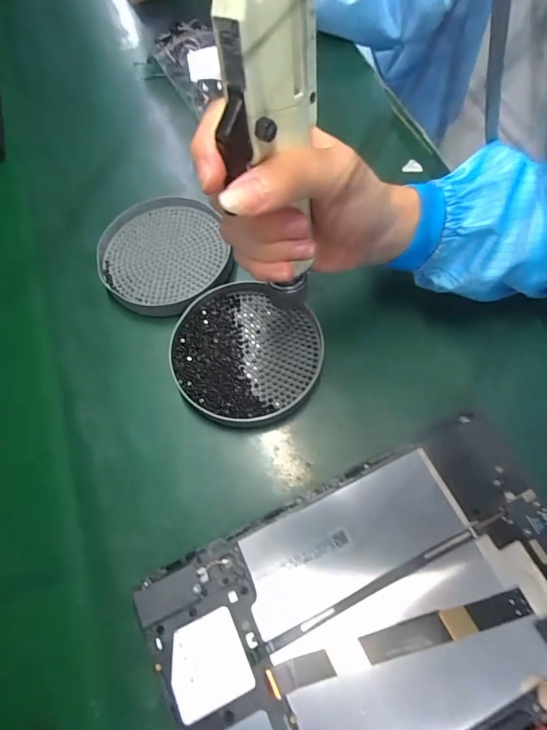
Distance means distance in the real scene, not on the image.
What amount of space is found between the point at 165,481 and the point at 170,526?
3.1cm

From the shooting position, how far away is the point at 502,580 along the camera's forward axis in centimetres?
23.5

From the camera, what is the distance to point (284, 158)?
0.18 metres

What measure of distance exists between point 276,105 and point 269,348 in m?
0.17

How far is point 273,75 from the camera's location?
0.17 meters

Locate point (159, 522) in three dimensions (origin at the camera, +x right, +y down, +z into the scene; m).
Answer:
(-0.077, 0.107, 0.277)

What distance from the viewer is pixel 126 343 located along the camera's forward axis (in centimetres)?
33.4

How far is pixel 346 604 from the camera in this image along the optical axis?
23.2cm

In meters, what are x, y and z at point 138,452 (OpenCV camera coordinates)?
(-0.098, 0.063, 0.296)

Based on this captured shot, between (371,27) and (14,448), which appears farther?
(371,27)

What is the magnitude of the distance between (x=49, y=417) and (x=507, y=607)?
0.33 metres

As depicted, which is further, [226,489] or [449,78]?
[449,78]

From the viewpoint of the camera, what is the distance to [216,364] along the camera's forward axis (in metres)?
0.31

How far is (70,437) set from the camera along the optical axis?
0.30 m

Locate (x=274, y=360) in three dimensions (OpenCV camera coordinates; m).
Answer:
(0.001, -0.003, 0.315)

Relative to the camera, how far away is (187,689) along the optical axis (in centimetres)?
22.0

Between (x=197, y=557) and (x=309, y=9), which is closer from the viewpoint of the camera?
(x=309, y=9)

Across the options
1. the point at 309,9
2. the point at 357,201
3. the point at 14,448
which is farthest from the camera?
the point at 14,448

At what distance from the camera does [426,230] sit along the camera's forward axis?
0.27m

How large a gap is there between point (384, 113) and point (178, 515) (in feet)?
1.45

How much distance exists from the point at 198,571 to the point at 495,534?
0.585 feet

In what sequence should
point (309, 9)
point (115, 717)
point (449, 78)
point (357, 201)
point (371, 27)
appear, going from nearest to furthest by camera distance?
point (309, 9) < point (357, 201) < point (115, 717) < point (371, 27) < point (449, 78)

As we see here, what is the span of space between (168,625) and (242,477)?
0.10 metres
